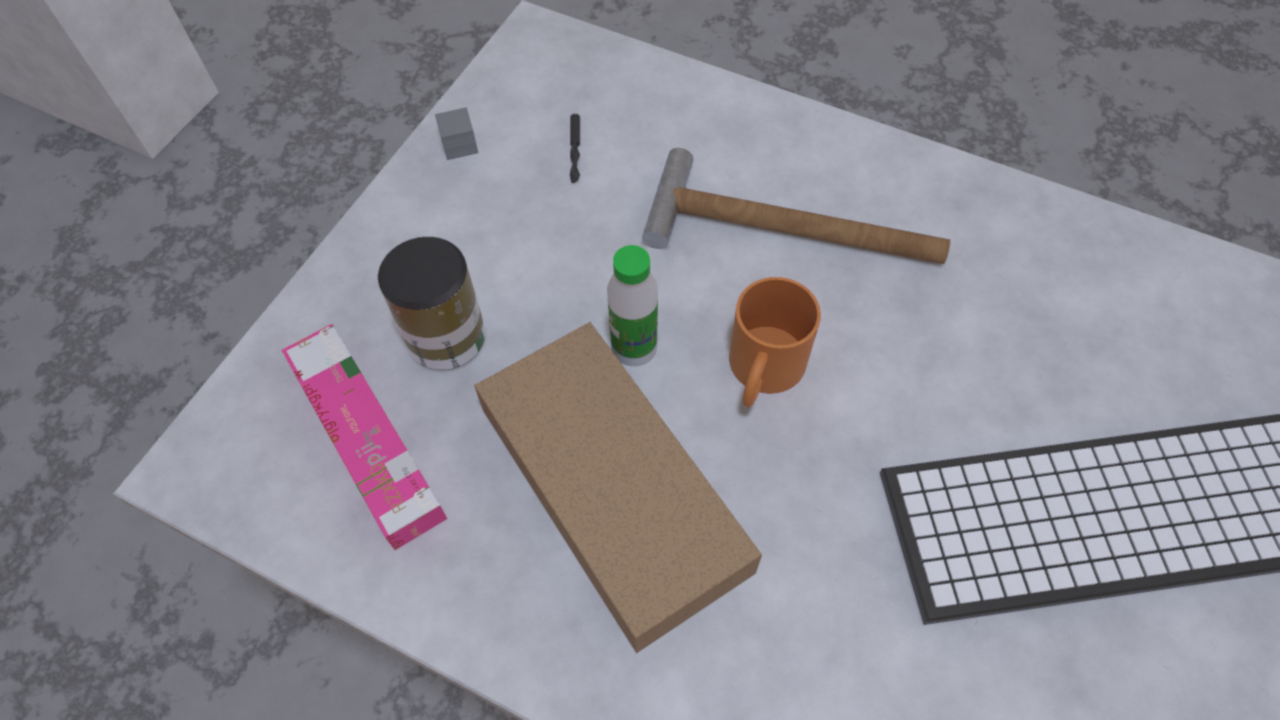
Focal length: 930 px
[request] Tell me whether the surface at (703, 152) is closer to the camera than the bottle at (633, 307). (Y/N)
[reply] N
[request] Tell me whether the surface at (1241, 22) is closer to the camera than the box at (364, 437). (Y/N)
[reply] N
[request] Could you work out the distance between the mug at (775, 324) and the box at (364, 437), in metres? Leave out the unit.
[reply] 0.378
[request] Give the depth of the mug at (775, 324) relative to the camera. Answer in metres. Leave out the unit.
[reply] 0.855
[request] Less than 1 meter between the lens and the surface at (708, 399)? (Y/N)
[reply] Y
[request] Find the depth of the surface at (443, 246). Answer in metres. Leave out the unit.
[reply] 0.779
